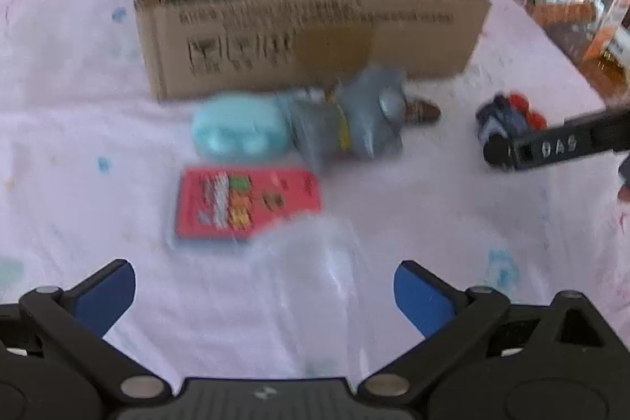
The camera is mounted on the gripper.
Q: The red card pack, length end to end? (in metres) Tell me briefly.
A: The true length of the red card pack, not its pixel size, is 0.08 m.
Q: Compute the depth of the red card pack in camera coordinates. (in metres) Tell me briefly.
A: Seen from the camera, the red card pack lies at a depth of 0.22 m.
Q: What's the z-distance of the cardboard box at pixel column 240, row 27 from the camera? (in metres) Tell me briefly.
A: Measured from the camera, the cardboard box at pixel column 240, row 27 is 0.24 m away.
